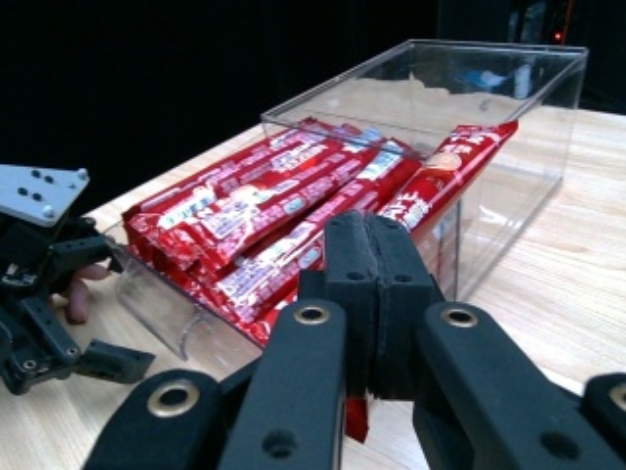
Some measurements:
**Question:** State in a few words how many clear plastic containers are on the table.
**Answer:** One clear container

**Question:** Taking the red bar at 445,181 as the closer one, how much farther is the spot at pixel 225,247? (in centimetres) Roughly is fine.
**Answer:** 3 centimeters.

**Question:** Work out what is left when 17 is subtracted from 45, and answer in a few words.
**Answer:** 28 is left

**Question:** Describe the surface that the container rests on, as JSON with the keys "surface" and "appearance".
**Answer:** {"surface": "tabletop", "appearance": "light wood grain"}

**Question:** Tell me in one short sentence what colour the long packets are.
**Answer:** The long packets are mainly red.

